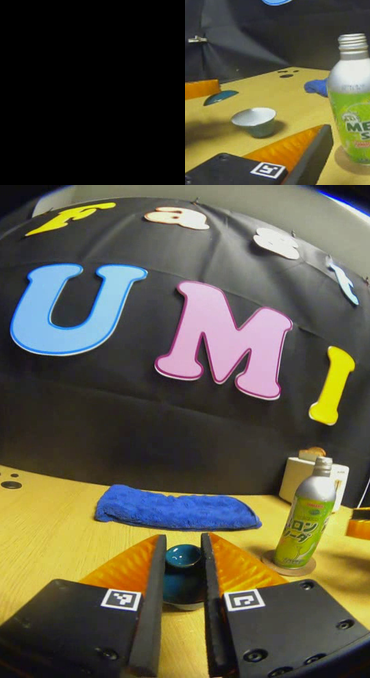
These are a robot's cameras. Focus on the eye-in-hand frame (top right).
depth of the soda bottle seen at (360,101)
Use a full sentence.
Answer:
Looking through the camera, the soda bottle seen at (360,101) is about 16.9 cm away.
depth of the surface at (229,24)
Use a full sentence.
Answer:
Looking through the camera, the surface at (229,24) is about 99.5 cm away.
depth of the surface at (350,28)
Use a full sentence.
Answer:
Looking through the camera, the surface at (350,28) is about 51.5 cm away.
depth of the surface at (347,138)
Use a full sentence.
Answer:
Looking through the camera, the surface at (347,138) is about 20.7 cm away.
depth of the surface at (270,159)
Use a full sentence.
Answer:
Looking through the camera, the surface at (270,159) is about 11.6 cm away.
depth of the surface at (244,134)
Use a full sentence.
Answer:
Looking through the camera, the surface at (244,134) is about 41.5 cm away.
